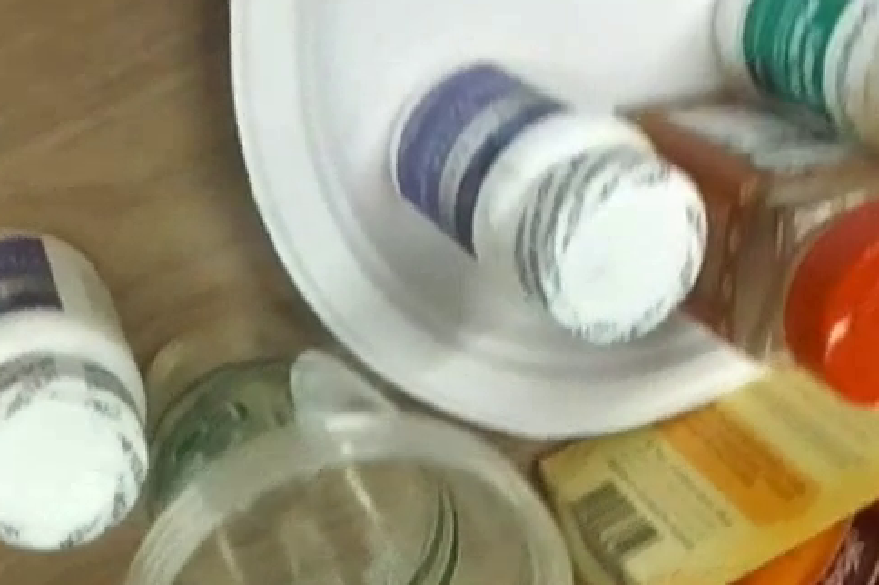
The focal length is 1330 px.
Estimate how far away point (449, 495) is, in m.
0.293
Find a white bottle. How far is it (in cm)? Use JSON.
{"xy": [534, 175], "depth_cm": 28.5}
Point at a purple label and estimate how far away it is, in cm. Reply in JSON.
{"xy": [478, 111], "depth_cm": 31.0}
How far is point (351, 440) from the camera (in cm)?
26.0
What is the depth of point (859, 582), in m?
0.363
